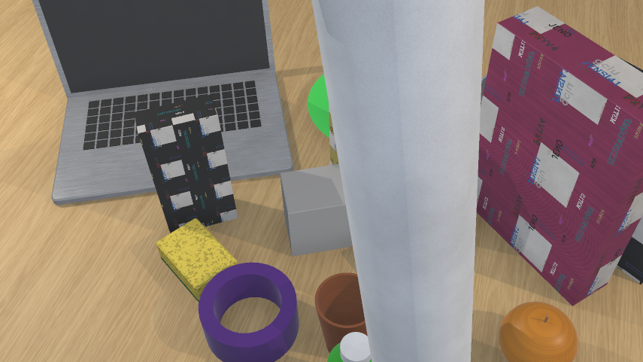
Q: What's the depth to the box @ (563, 150)?
[1] 26.1 in [2] 43.1 in [3] 15.8 in
A: 1
Q: In this picture, how far from the camera is the laptop @ (156, 67)?
[1] 67.9 in [2] 115.0 in [3] 40.1 in
A: 3
Q: Checking: how far is point (308, 272) from my camera right now?
[1] 48.6 in [2] 31.6 in
A: 2
Q: Is point (251, 51) more in the foreground than point (326, 71)?
[1] No [2] Yes
A: 1
